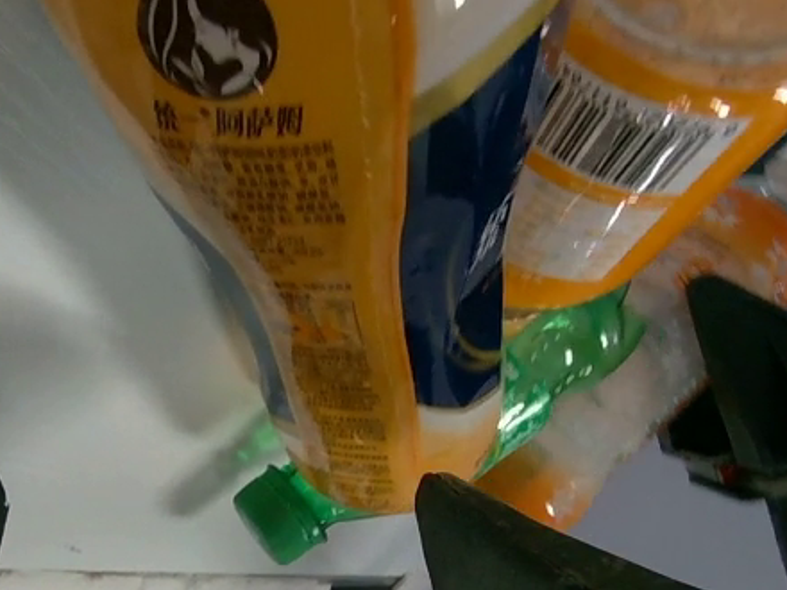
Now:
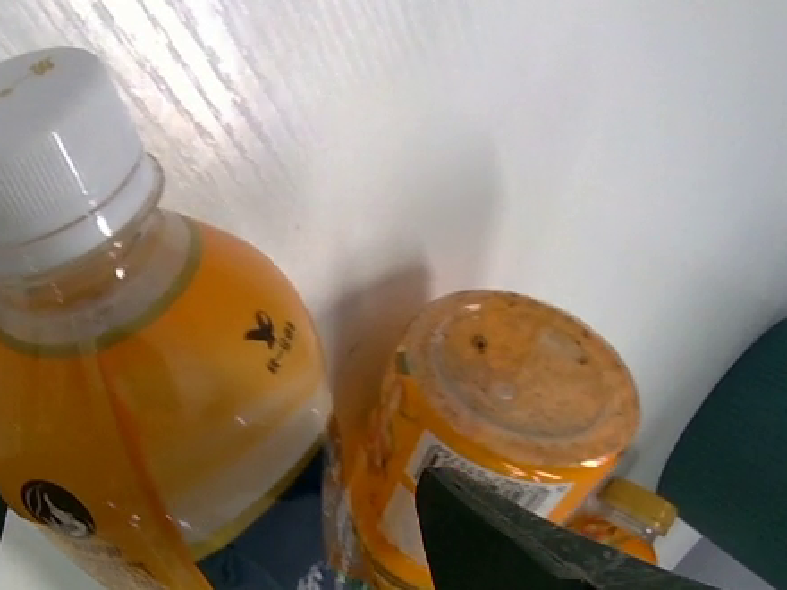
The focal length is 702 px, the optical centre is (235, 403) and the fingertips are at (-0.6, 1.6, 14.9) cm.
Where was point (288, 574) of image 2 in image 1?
[488, 198]
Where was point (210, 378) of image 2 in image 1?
out of view
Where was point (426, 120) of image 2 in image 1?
out of view
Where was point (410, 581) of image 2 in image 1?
[513, 306]
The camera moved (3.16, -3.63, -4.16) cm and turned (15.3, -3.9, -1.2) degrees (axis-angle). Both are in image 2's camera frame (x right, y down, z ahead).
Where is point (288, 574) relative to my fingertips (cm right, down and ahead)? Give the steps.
In image 1: (488, 198)
Lens distortion: small
Corrected for the turn = (488, 198) rotated by (-15.3, 3.9, 1.2) degrees = (535, 394)
Disparity in x = 535 - 288 = 247 px
Pixels from centre = 535 - 235 = 300 px
Depth = (focal length * move right - pixels from centre * move ahead) / disparity = (702 * 3.16 - 300 * (-4.16)) / 247 = (2218.32 - (-1248)) / 247 = 3466.32 / 247 = 14.0 cm
Right of the camera = (x - centre x) * depth / focal length = (288 - 235) * 14.0 / 702 = 1.1 cm
Down from the camera = (y - centre y) * depth / focal length = (574 - 403) * 14.0 / 702 = 3.4 cm
From the fingertips = (right, down, depth) - fingertips = (1.1, 3.4, 14.0) - (-0.6, 1.6, 14.9) = (1.7, 1.8, -0.9) cm
Between the fingers? yes
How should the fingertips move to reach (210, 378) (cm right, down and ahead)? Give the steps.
In image 1: out of view, so can't triangulate
Depth ~ 10.2 cm
Right of the camera = (x - centre x) * depth / focal length = (210 - 235) * 10.2 / 702 = -0.4 cm
Down from the camera = (y - centre y) * depth / focal length = (378 - 403) * 10.2 / 702 = -0.4 cm
From the fingertips = (right, down, depth) - fingertips = (-0.4, -0.4, 10.2) - (-0.6, 1.6, 14.9) = (0.2, -2.0, -4.7) cm
Between the fingers? no
